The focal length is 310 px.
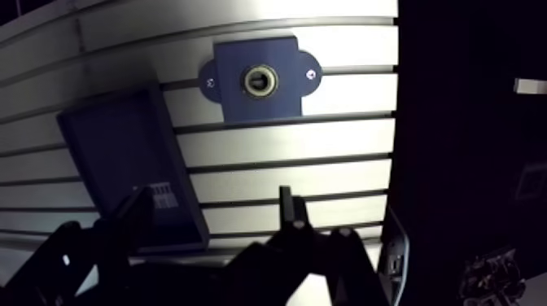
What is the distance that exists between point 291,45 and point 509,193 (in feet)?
6.516

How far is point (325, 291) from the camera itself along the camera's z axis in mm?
435

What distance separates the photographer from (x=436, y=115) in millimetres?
1306

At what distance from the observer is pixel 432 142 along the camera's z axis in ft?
4.488

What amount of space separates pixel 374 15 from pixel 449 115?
4.229 feet

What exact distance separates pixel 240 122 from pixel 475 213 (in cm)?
184.9

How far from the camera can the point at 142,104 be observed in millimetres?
305

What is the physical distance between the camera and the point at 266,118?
0.957 feet

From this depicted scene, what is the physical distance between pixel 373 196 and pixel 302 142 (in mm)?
116

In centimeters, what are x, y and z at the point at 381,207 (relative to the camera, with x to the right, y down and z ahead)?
(13.9, 5.7, 37.2)

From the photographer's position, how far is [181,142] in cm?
33.2

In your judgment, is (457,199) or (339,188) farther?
(457,199)

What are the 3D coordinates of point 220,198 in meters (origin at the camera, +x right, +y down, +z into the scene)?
(-0.059, 0.045, 0.366)

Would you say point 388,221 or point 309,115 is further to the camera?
point 388,221

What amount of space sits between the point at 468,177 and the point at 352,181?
1498 millimetres

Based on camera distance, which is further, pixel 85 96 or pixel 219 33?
pixel 85 96

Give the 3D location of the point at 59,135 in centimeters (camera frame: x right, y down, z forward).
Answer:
(-26.3, -3.2, 32.5)

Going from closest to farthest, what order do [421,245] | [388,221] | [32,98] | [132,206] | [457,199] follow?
[132,206] < [32,98] < [388,221] < [457,199] < [421,245]

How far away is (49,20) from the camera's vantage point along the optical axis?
0.259 metres

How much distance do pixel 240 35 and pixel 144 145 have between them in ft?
0.518

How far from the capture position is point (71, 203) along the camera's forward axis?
374 millimetres

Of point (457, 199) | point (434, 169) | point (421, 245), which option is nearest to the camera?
point (434, 169)

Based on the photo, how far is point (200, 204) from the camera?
37.6 centimetres
